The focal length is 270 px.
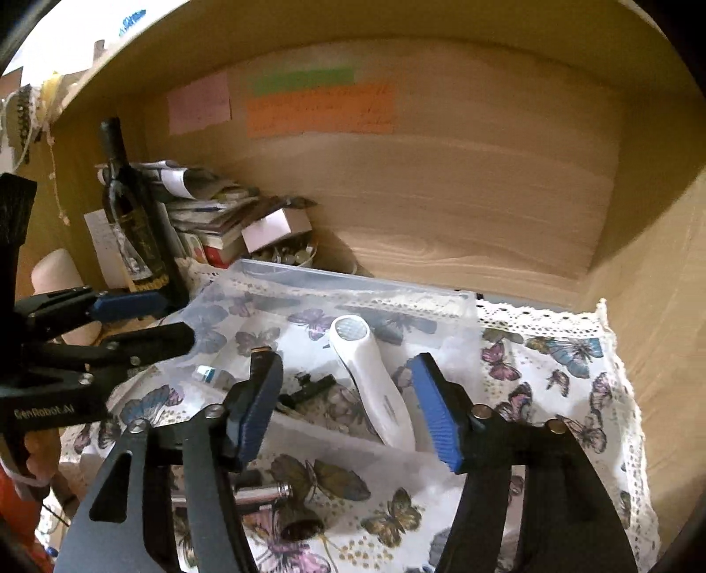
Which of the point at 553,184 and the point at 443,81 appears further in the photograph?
the point at 553,184

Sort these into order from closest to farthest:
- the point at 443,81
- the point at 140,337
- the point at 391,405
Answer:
the point at 140,337, the point at 391,405, the point at 443,81

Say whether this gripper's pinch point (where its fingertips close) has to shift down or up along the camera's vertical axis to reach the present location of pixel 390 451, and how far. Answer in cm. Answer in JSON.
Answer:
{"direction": "down", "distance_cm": 8.9}

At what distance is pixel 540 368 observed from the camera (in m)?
0.234

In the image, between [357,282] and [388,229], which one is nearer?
[357,282]

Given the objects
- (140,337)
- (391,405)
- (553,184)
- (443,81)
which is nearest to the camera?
(140,337)

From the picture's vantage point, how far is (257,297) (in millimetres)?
340

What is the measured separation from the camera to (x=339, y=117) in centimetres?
29.0

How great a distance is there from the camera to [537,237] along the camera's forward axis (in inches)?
11.67

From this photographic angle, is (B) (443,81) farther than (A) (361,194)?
No

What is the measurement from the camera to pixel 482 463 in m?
0.053

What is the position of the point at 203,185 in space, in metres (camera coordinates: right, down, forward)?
(-0.207, -0.154, 0.333)

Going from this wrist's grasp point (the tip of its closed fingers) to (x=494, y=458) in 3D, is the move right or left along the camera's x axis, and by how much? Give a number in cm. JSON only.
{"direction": "right", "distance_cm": 3.8}

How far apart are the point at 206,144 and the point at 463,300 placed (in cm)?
43.6

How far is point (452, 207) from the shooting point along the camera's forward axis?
1.044ft

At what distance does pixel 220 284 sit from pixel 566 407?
386 mm

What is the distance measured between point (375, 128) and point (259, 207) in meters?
0.175

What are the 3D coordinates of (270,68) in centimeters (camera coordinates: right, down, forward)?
(-10.1, -29.9, 26.0)

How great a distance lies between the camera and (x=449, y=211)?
1.060 ft

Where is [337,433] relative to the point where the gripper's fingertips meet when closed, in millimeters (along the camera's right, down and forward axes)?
(-6, 44, 12)

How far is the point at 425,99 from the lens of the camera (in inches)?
9.74

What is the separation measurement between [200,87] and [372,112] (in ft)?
0.921

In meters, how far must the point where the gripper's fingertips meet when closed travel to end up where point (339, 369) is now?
0.136

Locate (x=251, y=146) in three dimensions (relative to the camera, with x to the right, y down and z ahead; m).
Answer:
(-0.139, -0.215, 0.341)

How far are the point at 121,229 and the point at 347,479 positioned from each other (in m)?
0.358

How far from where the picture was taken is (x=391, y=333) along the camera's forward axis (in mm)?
297

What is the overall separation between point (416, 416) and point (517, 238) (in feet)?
0.868
